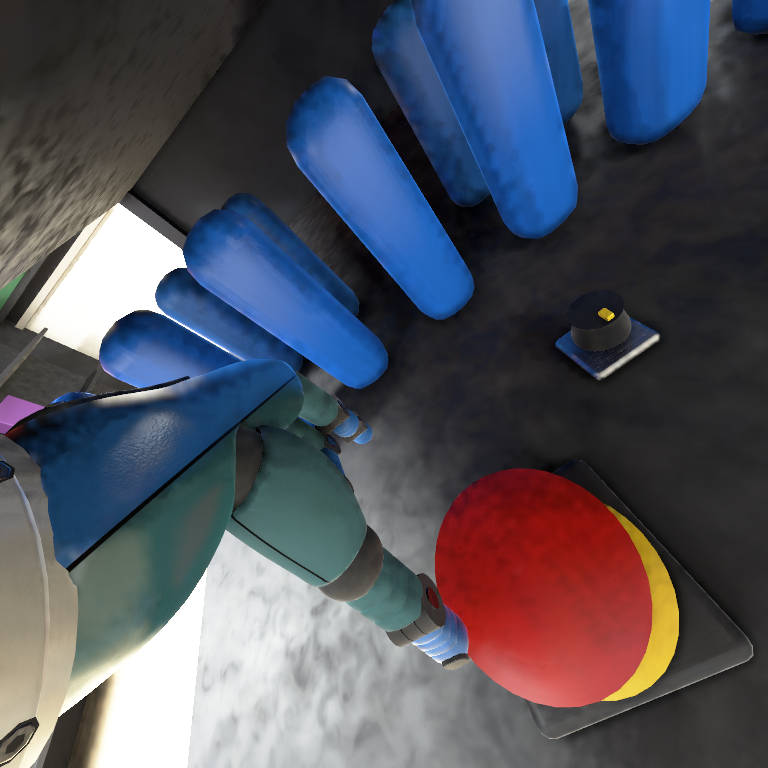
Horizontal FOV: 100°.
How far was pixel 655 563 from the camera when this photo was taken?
19.3 centimetres

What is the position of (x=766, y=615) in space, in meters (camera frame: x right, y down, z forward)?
(0.210, 0.127, 0.177)

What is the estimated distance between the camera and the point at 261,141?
1067mm

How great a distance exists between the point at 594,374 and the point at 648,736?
234 mm

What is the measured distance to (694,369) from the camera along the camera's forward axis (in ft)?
0.816

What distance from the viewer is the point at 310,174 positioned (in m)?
0.289

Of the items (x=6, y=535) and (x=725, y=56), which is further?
(x=725, y=56)

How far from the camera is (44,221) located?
501mm

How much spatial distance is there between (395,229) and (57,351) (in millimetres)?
4743

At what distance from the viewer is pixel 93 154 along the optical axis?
0.487 meters

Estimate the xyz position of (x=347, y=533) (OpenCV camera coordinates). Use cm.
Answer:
(-1.0, 4.1, 8.9)

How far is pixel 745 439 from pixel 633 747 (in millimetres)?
199

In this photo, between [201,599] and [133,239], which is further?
[133,239]

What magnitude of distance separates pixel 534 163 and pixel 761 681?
41.3 cm

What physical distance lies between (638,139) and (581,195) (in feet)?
0.227

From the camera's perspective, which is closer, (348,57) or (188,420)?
(188,420)

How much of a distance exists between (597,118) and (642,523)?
539mm

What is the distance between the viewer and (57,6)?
0.216 meters

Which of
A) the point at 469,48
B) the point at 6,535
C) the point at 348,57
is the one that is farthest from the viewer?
the point at 348,57

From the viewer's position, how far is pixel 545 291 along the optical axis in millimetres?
368

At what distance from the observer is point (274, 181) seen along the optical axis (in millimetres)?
1146

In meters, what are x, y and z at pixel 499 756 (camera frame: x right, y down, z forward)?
(0.077, 0.247, 0.213)

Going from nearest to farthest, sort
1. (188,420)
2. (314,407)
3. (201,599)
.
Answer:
(188,420), (314,407), (201,599)
